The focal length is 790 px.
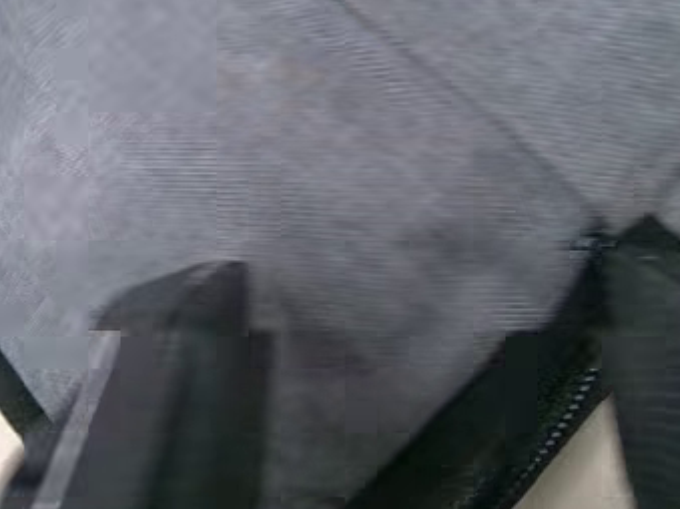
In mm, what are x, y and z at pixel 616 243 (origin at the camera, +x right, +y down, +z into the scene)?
(32, -1, 90)

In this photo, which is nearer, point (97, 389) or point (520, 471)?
point (97, 389)

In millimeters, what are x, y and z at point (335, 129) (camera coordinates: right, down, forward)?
(0, -16, 101)

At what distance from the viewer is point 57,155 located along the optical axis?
12.7 centimetres

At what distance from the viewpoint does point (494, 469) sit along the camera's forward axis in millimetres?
106

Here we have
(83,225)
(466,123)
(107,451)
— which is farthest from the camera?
(83,225)

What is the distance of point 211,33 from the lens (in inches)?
4.39

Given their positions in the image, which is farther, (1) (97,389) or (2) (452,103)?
(2) (452,103)

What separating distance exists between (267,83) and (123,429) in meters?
0.056

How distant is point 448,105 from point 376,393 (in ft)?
0.125

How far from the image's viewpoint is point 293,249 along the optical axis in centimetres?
10.5

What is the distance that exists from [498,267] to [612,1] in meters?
0.033

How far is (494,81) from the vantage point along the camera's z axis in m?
0.092

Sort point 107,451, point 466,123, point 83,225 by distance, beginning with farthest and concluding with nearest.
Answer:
point 83,225, point 466,123, point 107,451

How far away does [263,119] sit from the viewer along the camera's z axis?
106 millimetres

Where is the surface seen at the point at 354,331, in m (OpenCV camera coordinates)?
(0.002, 0.010, 0.102)

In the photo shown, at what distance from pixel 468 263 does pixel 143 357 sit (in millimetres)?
42

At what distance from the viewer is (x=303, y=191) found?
104mm

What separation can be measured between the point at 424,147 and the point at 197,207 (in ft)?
0.114

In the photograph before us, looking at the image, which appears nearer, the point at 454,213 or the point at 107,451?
the point at 107,451

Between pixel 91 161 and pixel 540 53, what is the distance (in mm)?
70

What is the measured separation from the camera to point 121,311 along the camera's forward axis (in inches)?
3.19

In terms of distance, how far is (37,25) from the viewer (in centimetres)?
13.4
